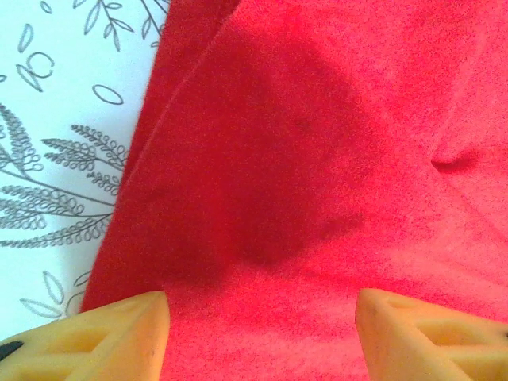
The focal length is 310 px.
Prompt: Tell me if the tool tip is pointed at the red cloth @ (318,156) with no more than 2cm of miss.
Response: no

Prompt: What is the remaining forward travel for the fingers to reach the red cloth @ (318,156)?
Response: Approx. 2.8cm.

